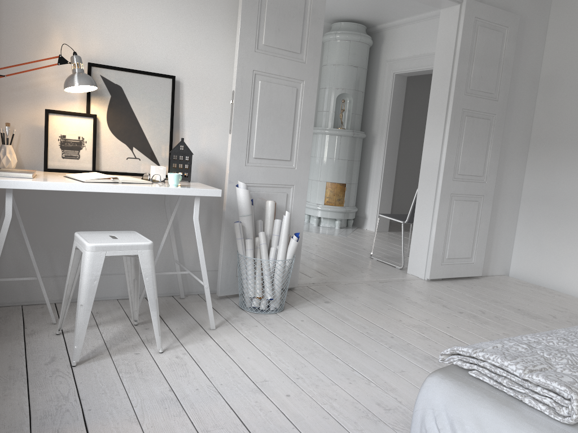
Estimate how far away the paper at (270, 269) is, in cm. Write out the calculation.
Endpoints: (270, 247), (266, 310)
Real size ≈ 40.3 cm
Size in the image = √((270 − 266)² + (310 − 247)²) = 63 px
Focal length ≈ 500 px
Distance from the camera = focal length × real size ÷ size in the image = 500 × 40.3 ÷ 63 = 319.8 cm
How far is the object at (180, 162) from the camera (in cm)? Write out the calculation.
Endpoints: (184, 142), (181, 180)
Real size ≈ 22.2 cm
Size in the image = √((184 − 181)² + (180 − 142)²) = 38 px
Distance from the camera = focal length × real size ÷ size in the image = 500 × 22.2 ÷ 38 = 292.1 cm
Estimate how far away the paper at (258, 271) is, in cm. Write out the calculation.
Endpoints: (257, 236), (258, 306)
Real size ≈ 44.0 cm
Size in the image = √((258 − 257)² + (306 − 236)²) = 70 px
Distance from the camera = focal length × real size ÷ size in the image = 500 × 44.0 ÷ 70 = 314.3 cm
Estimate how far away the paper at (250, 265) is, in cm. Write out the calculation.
Endpoints: (249, 238), (250, 298)
Real size ≈ 37.3 cm
Size in the image = √((250 − 249)² + (298 − 238)²) = 60 px
Distance from the camera = focal length × real size ÷ size in the image = 500 × 37.3 ÷ 60 = 310.8 cm
